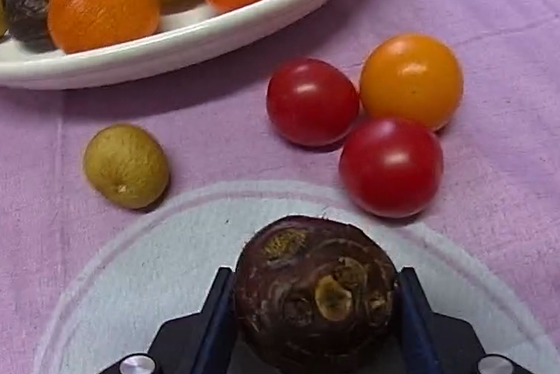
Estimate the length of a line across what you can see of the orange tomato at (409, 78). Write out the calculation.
Real size ≈ 3.4 cm
Opposite edges: (361, 68), (463, 90)
Size in the image = √((463 − 361)² + (90 − 68)²) = 104 px
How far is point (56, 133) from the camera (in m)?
0.16
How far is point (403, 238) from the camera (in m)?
0.14
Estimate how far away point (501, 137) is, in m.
0.16
